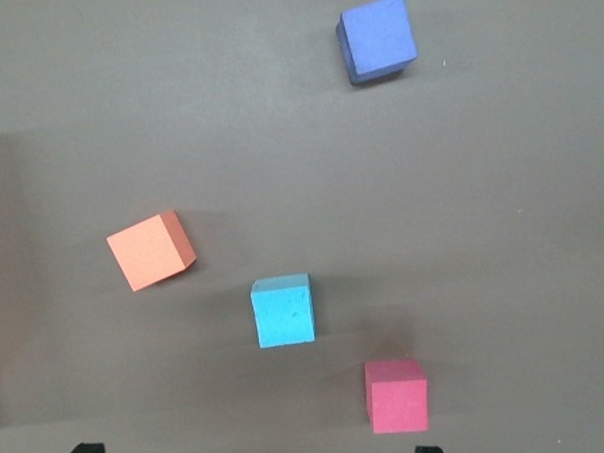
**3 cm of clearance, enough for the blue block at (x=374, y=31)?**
Nope.

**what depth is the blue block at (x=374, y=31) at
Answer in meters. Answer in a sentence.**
The distance from the camera to the blue block at (x=374, y=31) is 0.48 m.

